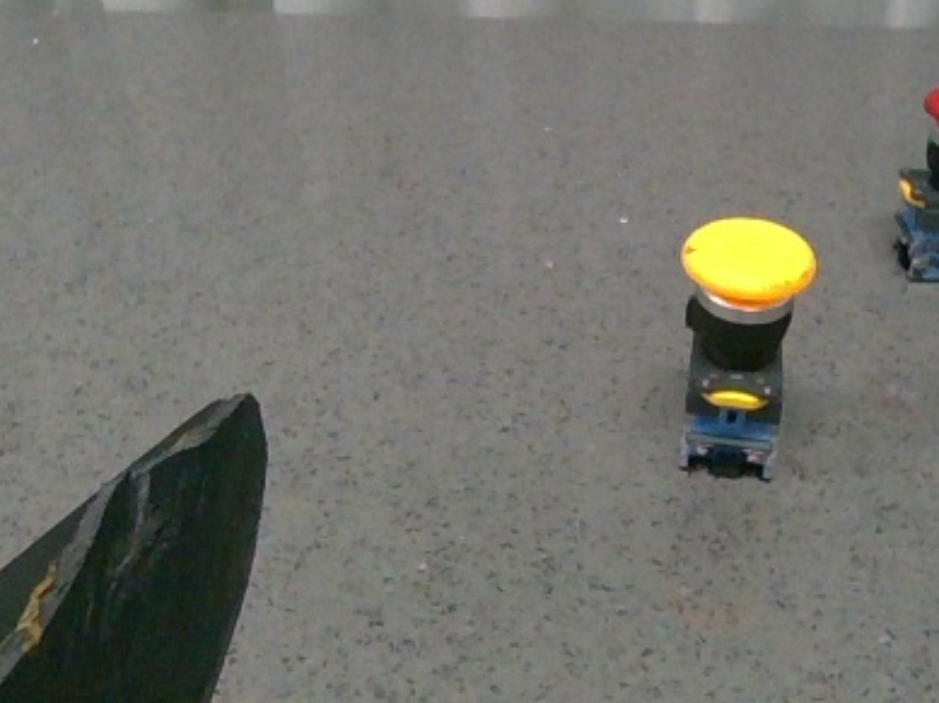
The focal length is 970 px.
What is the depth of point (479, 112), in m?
0.55
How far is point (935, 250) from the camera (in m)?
0.40
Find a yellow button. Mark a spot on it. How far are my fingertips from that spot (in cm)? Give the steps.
Where the fingertips would meet: pixel (641, 418), depth ≈ 10.2 cm
Yellow button: pixel (742, 259), depth ≈ 27.7 cm
Ahead = object depth − fingertip depth = 27.7 − 10.2 = 17.5 cm
Right of the fingertips ≈ 4.4 cm
Down from the fingertips ≈ -0.8 cm
Distance = √(ahead² + right² + down²) = √(17.5² + 4.4² + (-0.8)²) = 18.1 cm
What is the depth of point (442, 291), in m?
0.39
